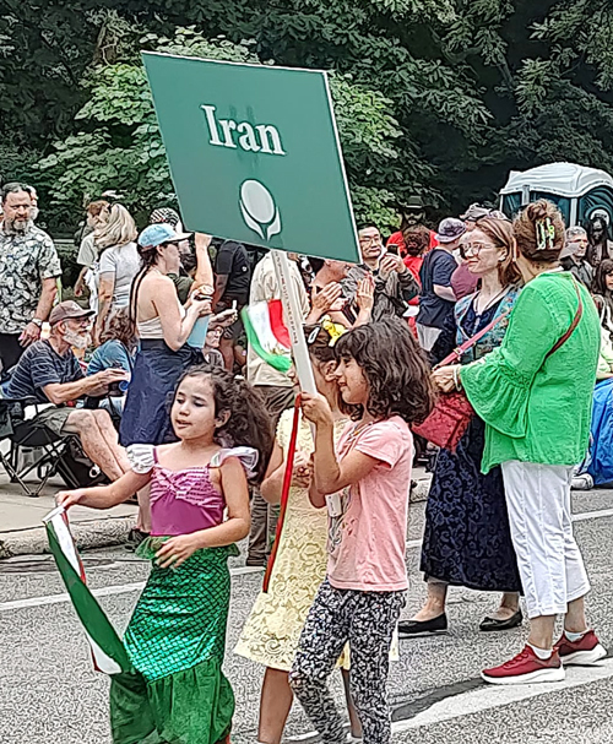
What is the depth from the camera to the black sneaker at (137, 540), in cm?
916.4
